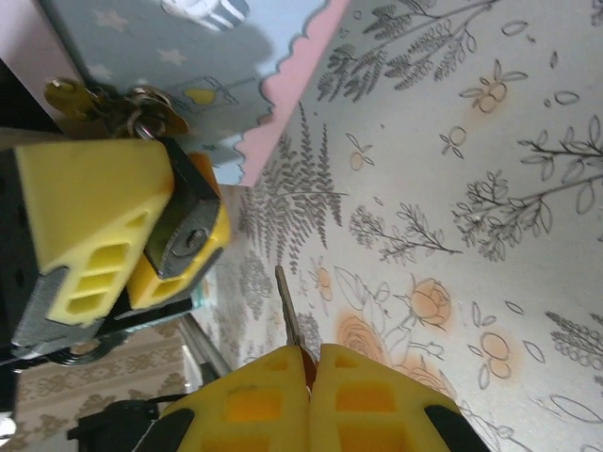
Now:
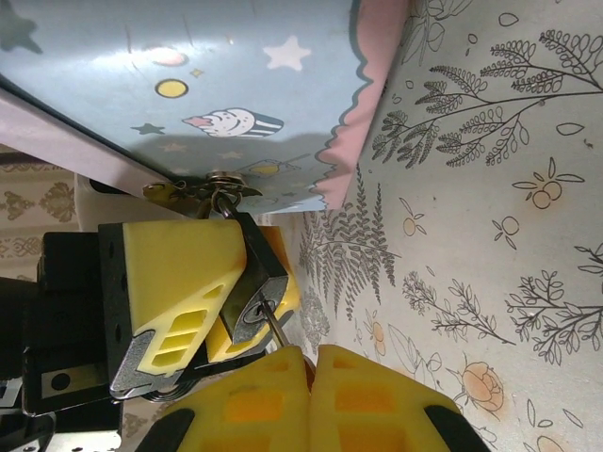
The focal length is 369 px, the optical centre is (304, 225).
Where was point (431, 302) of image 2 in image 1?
[379, 233]
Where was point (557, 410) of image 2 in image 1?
[500, 304]
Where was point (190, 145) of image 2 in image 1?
[131, 17]
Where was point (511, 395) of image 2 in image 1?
[457, 302]
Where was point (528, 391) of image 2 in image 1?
[473, 294]
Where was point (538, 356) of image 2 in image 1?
[483, 257]
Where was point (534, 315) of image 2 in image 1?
[480, 219]
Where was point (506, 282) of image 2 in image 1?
[453, 193]
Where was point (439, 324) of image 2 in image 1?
[387, 253]
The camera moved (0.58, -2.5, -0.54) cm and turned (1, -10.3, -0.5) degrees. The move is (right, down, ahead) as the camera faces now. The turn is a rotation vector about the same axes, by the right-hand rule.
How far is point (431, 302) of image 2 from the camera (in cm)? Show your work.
In image 1: (379, 233)
Lens distortion: small
With the camera's turn undone = (379, 233) rotated by (-1, 10.3, 0.5) degrees = (451, 241)
Disparity in y = 241 - 302 = -61 px
Pixels from centre = 241 - 225 = 16 px
Depth = (focal length × move down - pixels from centre × move ahead) / disparity = (369 × (-2.5) - 16 × (-0.54)) / (-61) = (-922.5 - (-8.64)) / (-61) = -913.86 / (-61) = 15.0 cm
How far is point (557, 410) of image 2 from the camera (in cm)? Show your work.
In image 1: (500, 304)
Lens distortion: small
With the camera's turn undone = (500, 304) rotated by (-1, 10.3, 0.5) degrees = (595, 323)
Disparity in y = 323 - 410 = -87 px
Pixels from centre = 323 - 225 = 98 px
Depth = (focal length × move down - pixels from centre × move ahead) / disparity = (369 × (-2.5) - 98 × (-0.54)) / (-87) = (-922.5 - (-52.92)) / (-87) = -869.58 / (-87) = 10.0 cm
